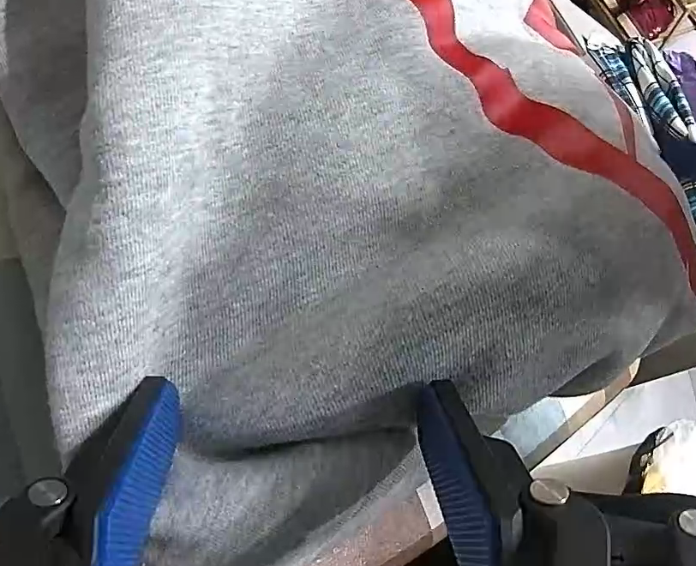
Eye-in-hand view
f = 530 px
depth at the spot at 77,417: 8.7 cm
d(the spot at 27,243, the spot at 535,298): 12.3 cm
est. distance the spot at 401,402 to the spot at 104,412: 6.0 cm
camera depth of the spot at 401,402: 11.1 cm
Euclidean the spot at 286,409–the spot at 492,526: 4.9 cm
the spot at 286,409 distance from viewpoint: 10.5 cm
